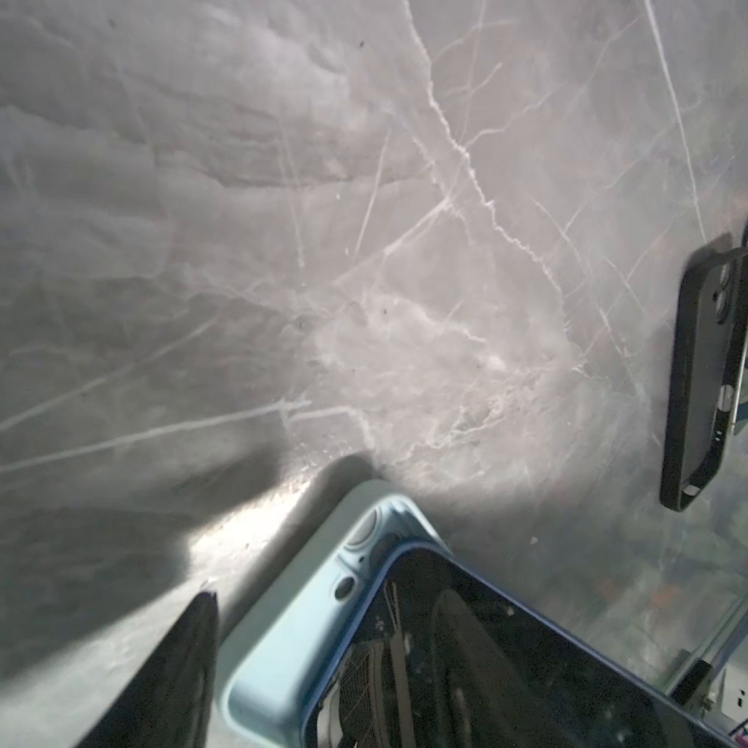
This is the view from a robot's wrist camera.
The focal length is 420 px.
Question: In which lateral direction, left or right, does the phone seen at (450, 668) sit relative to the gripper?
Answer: Right, as far as I can tell.

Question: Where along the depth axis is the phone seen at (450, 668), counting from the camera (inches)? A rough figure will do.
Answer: Approximately 3 inches.

